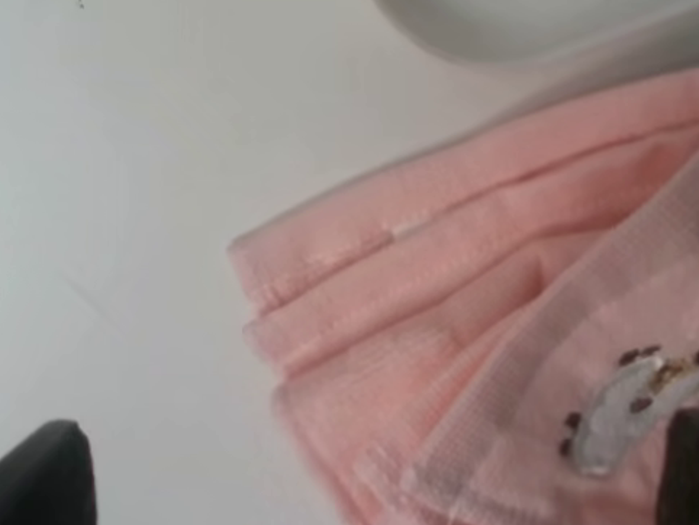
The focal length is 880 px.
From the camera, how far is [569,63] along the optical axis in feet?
0.651

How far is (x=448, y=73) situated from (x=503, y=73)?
0.012 metres

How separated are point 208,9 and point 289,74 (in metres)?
0.022

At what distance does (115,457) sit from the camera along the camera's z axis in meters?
0.230

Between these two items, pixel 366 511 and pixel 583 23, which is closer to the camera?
pixel 583 23

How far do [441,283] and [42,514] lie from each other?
13.4 centimetres

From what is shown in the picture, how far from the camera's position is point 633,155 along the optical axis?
202mm

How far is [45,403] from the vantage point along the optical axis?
0.223m

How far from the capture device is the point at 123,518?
0.237 meters

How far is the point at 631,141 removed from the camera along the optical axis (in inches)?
8.03

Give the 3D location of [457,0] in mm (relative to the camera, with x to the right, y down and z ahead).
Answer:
(24, -57, 192)

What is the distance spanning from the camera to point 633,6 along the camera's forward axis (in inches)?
7.63

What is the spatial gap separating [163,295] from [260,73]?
5.9cm

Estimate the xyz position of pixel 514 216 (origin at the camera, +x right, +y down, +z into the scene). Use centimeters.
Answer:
(3.9, -1.1, 20.8)

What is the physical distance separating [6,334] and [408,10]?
0.123 m

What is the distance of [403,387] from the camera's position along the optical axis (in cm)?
22.0

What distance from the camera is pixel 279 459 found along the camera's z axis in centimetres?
23.3

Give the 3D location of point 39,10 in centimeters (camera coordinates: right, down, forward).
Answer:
(-6.6, -5.4, 18.7)

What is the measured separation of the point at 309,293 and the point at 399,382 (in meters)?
0.031
